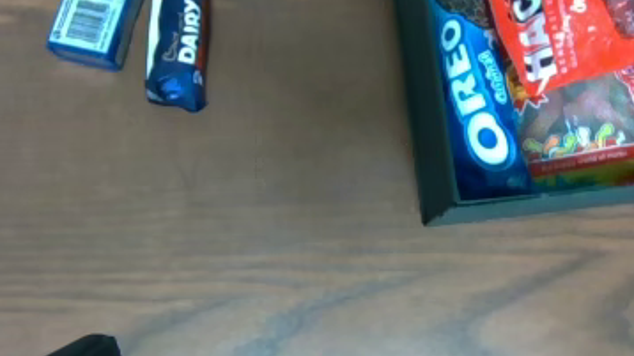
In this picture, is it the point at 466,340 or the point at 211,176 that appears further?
the point at 211,176

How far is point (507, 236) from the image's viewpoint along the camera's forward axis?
1.114 feet

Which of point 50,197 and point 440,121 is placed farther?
point 50,197

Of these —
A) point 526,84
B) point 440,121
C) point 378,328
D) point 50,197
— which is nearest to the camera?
point 440,121

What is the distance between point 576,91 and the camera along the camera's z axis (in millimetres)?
328

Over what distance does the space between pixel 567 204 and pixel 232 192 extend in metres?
0.191

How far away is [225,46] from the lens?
14.54 inches

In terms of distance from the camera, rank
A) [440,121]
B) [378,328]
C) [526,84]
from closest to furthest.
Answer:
1. [440,121]
2. [526,84]
3. [378,328]

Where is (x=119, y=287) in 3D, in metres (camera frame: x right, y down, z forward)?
(-0.111, 0.063, 0.344)

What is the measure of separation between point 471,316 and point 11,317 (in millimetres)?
262

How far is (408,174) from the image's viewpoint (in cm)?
34.9

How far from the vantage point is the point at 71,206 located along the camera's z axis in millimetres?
354

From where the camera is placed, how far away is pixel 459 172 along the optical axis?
1.013 feet

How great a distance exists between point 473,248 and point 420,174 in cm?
5.5

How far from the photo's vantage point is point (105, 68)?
36.3 cm

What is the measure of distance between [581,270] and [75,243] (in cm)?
30.0

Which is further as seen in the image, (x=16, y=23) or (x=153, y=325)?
(x=16, y=23)

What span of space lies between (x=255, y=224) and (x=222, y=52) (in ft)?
0.363

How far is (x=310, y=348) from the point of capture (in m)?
0.333

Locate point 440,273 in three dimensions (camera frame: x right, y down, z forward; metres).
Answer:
(0.074, 0.057, 0.337)

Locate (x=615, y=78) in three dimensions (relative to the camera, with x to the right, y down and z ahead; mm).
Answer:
(182, -61, 331)

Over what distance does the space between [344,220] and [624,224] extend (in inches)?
6.83

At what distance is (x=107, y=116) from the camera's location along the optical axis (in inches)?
14.31
